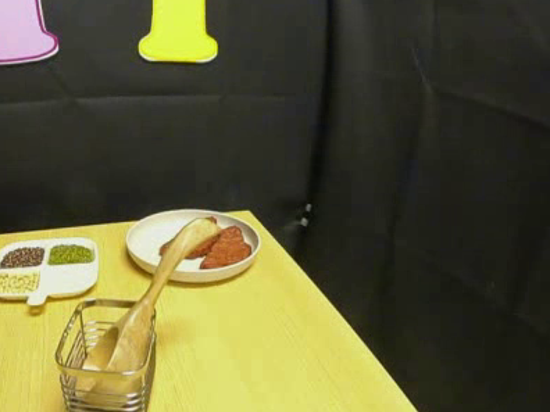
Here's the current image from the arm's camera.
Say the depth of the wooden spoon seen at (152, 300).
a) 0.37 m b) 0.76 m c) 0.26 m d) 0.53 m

a

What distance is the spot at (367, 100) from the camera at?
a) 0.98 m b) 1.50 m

a

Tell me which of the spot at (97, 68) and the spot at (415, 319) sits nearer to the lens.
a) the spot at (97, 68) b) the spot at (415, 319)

a

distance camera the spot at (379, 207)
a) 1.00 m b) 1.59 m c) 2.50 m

a

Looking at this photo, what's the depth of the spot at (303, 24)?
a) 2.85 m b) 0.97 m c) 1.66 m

b

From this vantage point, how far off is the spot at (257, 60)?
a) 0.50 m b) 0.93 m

b

